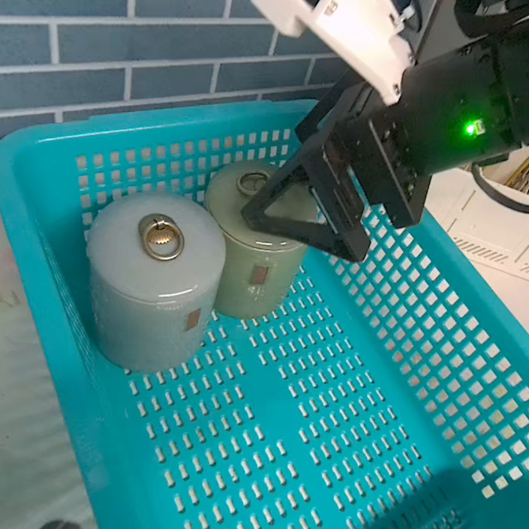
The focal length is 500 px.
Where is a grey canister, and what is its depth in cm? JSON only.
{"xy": [155, 238], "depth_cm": 29.2}
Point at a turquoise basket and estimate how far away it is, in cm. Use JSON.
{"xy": [335, 482], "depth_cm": 33.7}
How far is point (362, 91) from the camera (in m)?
0.27
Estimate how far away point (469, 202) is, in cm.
46.3
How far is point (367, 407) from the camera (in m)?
0.38
